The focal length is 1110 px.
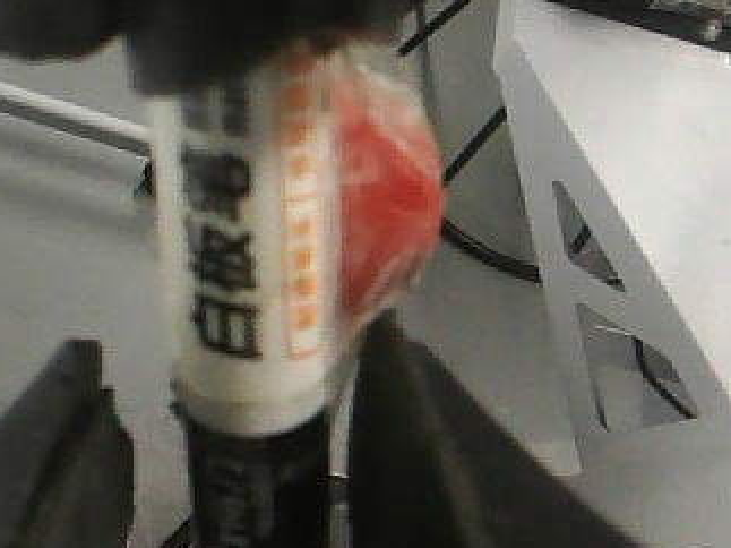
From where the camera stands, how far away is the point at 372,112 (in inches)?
4.37

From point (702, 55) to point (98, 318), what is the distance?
0.84 metres

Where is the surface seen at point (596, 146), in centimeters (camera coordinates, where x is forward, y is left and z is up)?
(48.1, -9.7, 5.5)

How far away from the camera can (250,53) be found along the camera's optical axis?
8.2 cm

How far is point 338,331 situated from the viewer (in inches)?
4.48

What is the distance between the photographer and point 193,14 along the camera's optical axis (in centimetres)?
7.9

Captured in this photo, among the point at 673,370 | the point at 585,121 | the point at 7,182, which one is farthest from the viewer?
the point at 7,182

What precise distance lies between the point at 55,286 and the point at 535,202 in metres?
0.80

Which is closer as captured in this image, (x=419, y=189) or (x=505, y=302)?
(x=419, y=189)

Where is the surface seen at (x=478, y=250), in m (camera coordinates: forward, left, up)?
(1.410, -0.140, 0.031)

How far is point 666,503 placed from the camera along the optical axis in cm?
56.1

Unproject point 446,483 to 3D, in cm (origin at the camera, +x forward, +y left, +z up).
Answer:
(9.4, -0.6, -1.7)

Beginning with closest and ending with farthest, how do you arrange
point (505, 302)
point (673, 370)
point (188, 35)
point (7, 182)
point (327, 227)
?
point (188, 35) → point (327, 227) → point (673, 370) → point (7, 182) → point (505, 302)

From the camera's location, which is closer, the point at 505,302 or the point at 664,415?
the point at 664,415

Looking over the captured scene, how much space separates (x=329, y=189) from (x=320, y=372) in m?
0.02

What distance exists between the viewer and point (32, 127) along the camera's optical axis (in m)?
1.28

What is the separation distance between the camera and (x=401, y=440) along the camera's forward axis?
0.343 ft

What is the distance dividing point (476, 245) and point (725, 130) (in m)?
0.91

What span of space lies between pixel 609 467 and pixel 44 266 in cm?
77.9

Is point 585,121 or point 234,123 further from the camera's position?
point 585,121

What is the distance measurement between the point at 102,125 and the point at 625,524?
0.83 meters

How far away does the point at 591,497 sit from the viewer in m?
0.61

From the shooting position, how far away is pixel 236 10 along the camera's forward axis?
79mm
